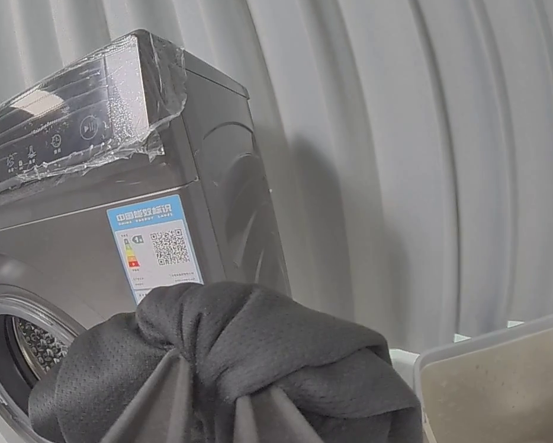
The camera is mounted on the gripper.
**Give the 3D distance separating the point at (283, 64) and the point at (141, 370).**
75.2 cm or so.

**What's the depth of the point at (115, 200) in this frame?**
About 22.0 cm from the camera.

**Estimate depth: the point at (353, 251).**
The point at (353, 251) sits about 76.9 cm away.

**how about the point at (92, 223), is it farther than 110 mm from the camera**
yes

